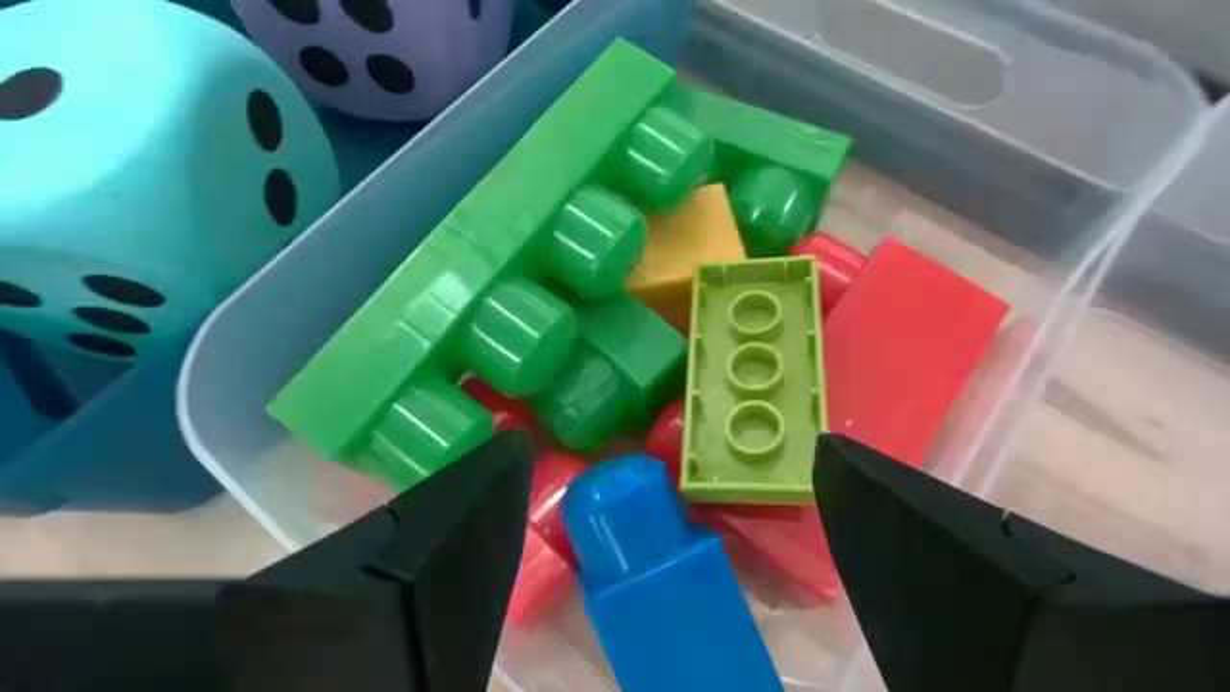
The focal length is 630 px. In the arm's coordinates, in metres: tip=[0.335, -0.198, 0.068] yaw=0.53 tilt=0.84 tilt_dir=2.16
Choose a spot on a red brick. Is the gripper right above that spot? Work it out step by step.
Red brick: pixel (913, 316)
Where the gripper would land: (672, 504)
Gap right in the picture ≈ 0.067 m
Gap up in the picture ≈ 0.050 m
Picture right, in the arm's axes = (cos(yaw), sin(yaw)) = (cos(0.53), sin(0.53)) = (0.863, 0.506)
Picture up, in the arm's axes = (-sin(yaw), cos(yaw)) = (-0.506, 0.863)
Move = gap right × picture right + gap up × picture up = 0.067 × (0.863, 0.506) + 0.050 × (-0.506, 0.863) = (0.033, 0.077) m
Target = tip + move = (0.335, -0.198) + (0.033, 0.077) = (0.368, -0.121) m
Length of the move = √(0.033² + 0.077²) = 0.084 m
Lined up (within 0.02 m)? 0.084 ≥ 0.02, so no
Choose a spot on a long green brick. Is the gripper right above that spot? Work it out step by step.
Long green brick: pixel (512, 289)
Where the gripper would land: (672, 504)
Gap right in the picture ≈ -0.036 m
Gap up in the picture ≈ 0.047 m
Picture right, in the arm's axes = (cos(yaw), sin(yaw)) = (cos(0.53), sin(0.53)) = (0.863, 0.506)
Picture up, in the arm's axes = (-sin(yaw), cos(yaw)) = (-0.506, 0.863)
Move = gap right × picture right + gap up × picture up = -0.036 × (0.863, 0.506) + 0.047 × (-0.506, 0.863) = (-0.055, 0.022) m
Target = tip + move = (0.335, -0.198) + (-0.055, 0.022) = (0.280, -0.176) m
Length of the move = √((-0.055)² + 0.022²) = 0.059 m
Lined up (within 0.02 m)? 0.059 ≥ 0.02, so no
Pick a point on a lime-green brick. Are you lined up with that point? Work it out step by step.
Lime-green brick: pixel (756, 381)
Where the gripper would land: (672, 504)
Gap right in the picture ≈ 0.022 m
Gap up in the picture ≈ 0.029 m
Picture right, in the arm's axes = (cos(yaw), sin(yaw)) = (cos(0.53), sin(0.53)) = (0.863, 0.506)
Picture up, in the arm's axes = (-sin(yaw), cos(yaw)) = (-0.506, 0.863)
Move = gap right × picture right + gap up × picture up = 0.022 × (0.863, 0.506) + 0.029 × (-0.506, 0.863) = (0.004, 0.036) m
Target = tip + move = (0.335, -0.198) + (0.004, 0.036) = (0.339, -0.162) m
Length of the move = √(0.004² + 0.036²) = 0.036 m
Lined up (within 0.02 m)? 0.036 ≥ 0.02, so no
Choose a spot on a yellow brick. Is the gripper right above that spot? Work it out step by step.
Yellow brick: pixel (694, 250)
Where the gripper would land: (672, 504)
Gap right in the picture ≈ 0.009 m
Gap up in the picture ≈ 0.072 m
Picture right, in the arm's axes = (cos(yaw), sin(yaw)) = (cos(0.53), sin(0.53)) = (0.863, 0.506)
Picture up, in the arm's axes = (-sin(yaw), cos(yaw)) = (-0.506, 0.863)
Move = gap right × picture right + gap up × picture up = 0.009 × (0.863, 0.506) + 0.072 × (-0.506, 0.863) = (-0.029, 0.067) m
Target = tip + move = (0.335, -0.198) + (-0.029, 0.067) = (0.306, -0.131) m
Length of the move = √((-0.029)² + 0.067²) = 0.073 m
Lined up (within 0.02 m)? 0.073 ≥ 0.02, so no
